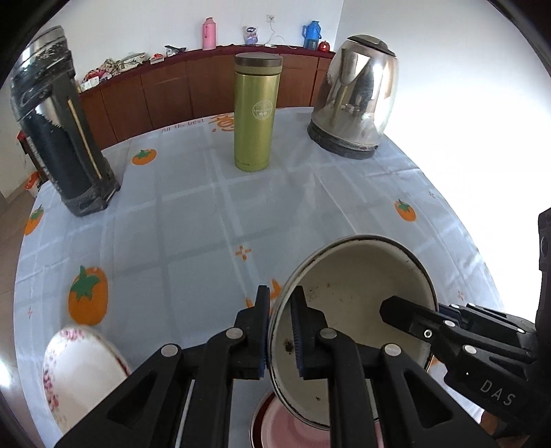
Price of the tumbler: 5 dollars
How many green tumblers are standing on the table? Just one
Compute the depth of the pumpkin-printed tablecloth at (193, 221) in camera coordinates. 27.3 cm
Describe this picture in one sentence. A black robotic gripper is at a tilted, pale dish with a dark rim on a table whose light cloth has an orange fruit or pumpkin print, with a dark flask, a green tumbler and a metal kettle further back.
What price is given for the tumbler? The tumbler's price is given as 5 dollars.
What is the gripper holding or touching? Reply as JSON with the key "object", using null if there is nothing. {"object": "pale dish with a dark rim"}
